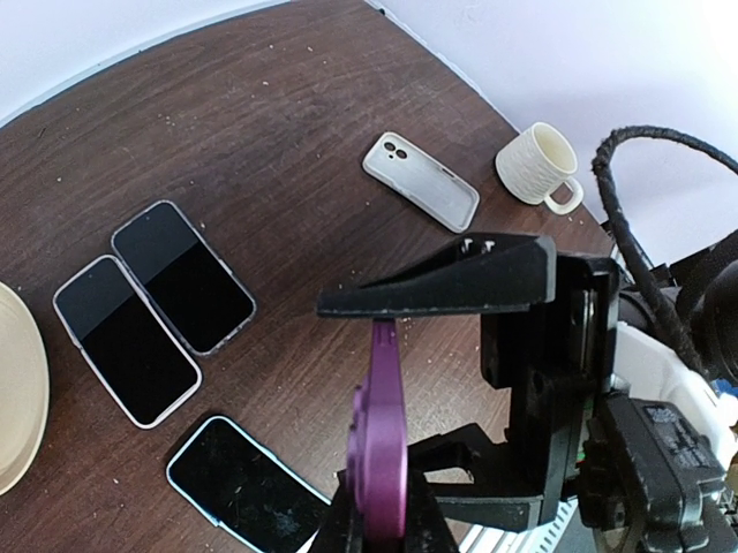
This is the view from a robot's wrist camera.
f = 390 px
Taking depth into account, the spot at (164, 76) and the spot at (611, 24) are six hundred fifty millimetres apart.
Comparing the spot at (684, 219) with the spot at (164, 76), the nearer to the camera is the spot at (164, 76).
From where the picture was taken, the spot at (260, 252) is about three hundred sixty-six millimetres away.
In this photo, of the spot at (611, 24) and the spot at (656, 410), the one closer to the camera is the spot at (656, 410).
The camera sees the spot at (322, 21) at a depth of five hundred thirty-four millimetres.
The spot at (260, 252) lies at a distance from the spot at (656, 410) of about three hundred fifty-one millimetres.
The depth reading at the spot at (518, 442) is one hundred sixty millimetres.
